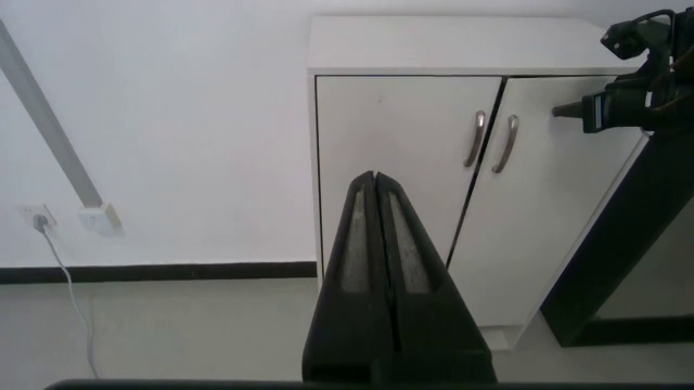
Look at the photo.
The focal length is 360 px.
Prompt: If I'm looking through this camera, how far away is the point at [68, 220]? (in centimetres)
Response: about 86.4 cm

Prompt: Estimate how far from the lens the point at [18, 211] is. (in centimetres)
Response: about 84.2 cm

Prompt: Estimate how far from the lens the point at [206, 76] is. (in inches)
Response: about 25.8 in

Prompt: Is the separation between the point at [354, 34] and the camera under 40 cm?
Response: no

